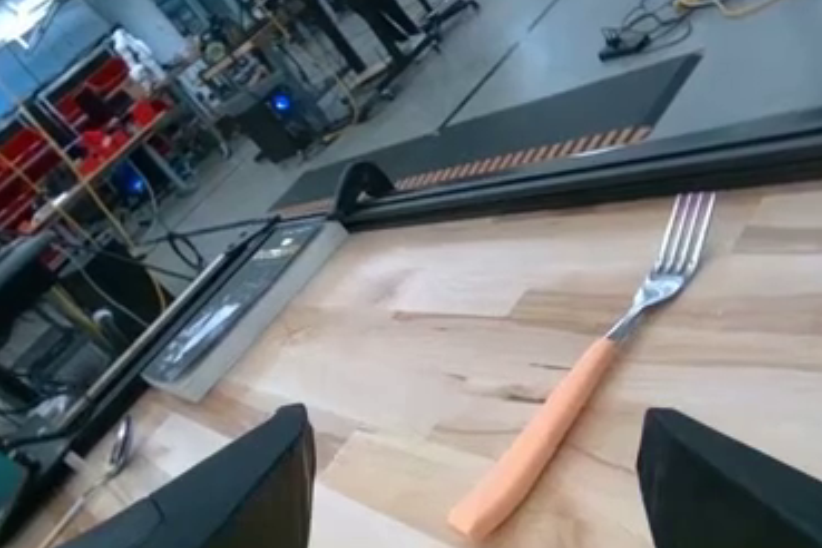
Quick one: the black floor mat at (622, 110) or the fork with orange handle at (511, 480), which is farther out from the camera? The black floor mat.
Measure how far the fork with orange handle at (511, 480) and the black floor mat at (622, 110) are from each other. Around 2771 millimeters.
